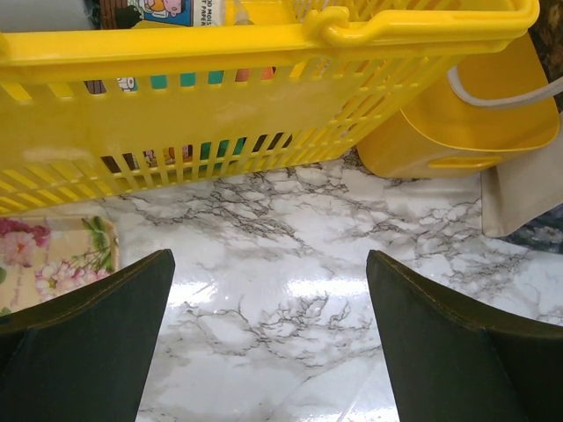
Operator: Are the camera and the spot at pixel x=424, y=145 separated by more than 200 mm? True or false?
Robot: true
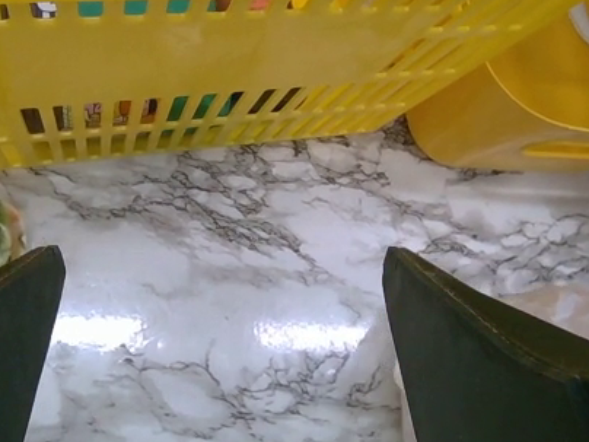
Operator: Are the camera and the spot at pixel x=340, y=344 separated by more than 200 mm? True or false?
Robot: true
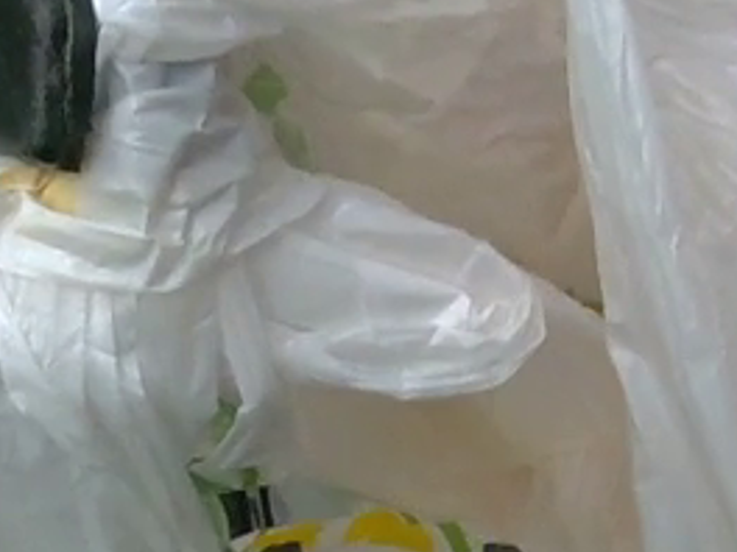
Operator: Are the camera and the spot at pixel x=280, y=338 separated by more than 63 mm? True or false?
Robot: true
